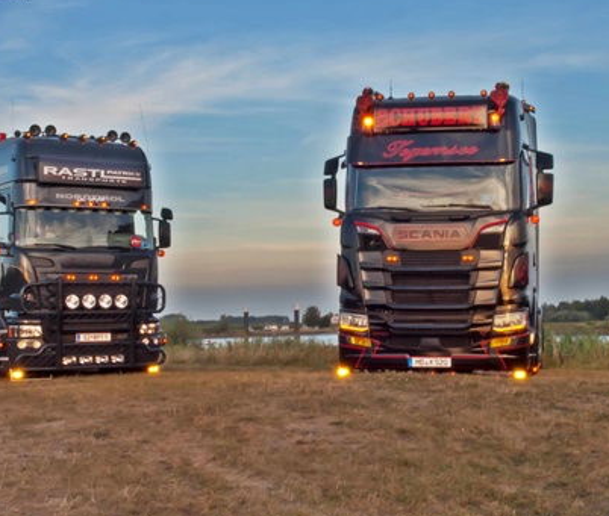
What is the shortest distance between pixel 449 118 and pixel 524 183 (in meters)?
1.55

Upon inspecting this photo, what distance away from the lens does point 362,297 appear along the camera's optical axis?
643 inches

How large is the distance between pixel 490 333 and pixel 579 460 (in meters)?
7.21

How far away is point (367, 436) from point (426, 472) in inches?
71.9

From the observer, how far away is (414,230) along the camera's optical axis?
16.0 metres

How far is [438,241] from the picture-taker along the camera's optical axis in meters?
15.9

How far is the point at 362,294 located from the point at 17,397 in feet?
17.7

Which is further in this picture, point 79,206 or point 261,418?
point 79,206

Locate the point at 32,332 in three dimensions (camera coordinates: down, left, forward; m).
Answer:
(1.28, 4.66, 17.99)

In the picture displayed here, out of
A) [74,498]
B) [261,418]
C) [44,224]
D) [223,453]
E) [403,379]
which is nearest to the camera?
[74,498]

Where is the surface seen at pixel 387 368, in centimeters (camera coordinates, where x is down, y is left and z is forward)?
(176, -131, 1646)

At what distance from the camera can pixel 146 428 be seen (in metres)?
11.1

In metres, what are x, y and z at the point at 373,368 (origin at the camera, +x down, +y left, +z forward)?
(1.76, -1.10, 16.51)

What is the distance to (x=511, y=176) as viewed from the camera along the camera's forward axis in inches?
626

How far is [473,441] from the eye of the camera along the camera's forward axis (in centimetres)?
983

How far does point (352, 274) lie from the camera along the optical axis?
16.4m

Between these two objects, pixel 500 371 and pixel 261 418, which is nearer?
pixel 261 418

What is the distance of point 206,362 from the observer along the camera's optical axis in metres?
26.2

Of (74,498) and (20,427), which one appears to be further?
(20,427)

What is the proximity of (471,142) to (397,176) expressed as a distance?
49.0 inches

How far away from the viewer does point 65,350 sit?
18410 millimetres

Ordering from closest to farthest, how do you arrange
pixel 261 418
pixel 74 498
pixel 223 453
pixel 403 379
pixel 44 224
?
pixel 74 498 → pixel 223 453 → pixel 261 418 → pixel 403 379 → pixel 44 224

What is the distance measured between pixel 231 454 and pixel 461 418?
2781 mm
